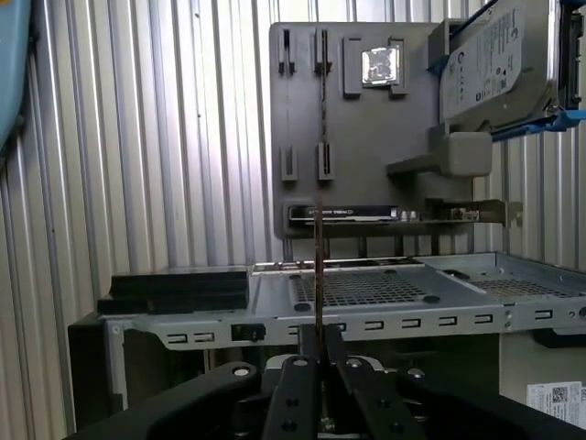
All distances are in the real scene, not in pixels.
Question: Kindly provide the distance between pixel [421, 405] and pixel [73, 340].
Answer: about 0.190 meters

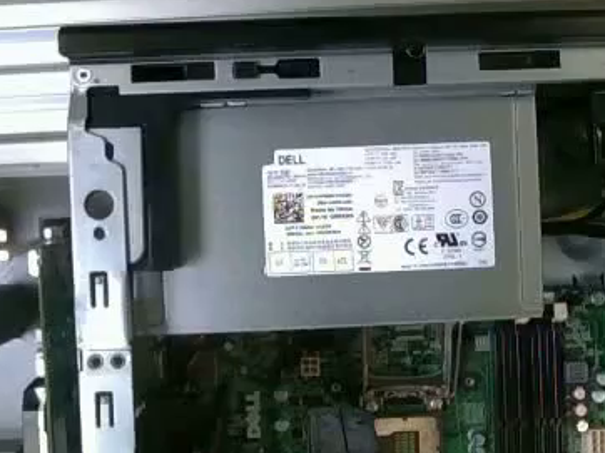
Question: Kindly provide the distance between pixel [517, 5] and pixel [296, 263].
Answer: about 0.243 meters

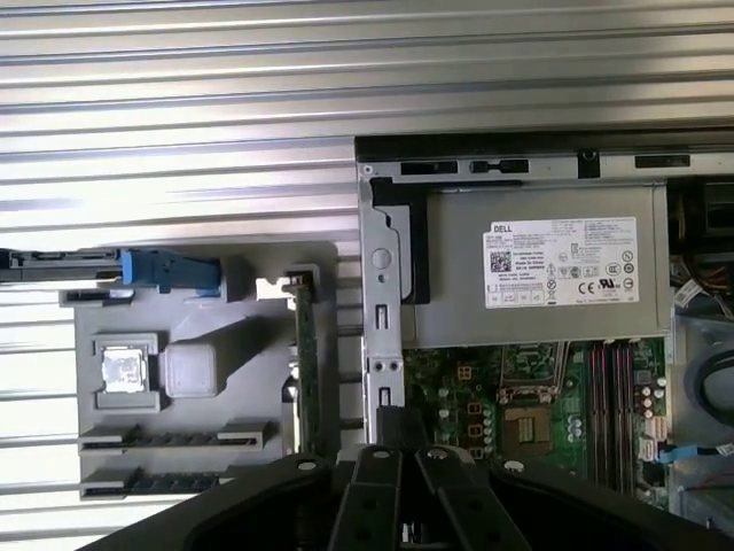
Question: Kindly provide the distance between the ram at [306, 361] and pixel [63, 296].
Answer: about 0.189 meters

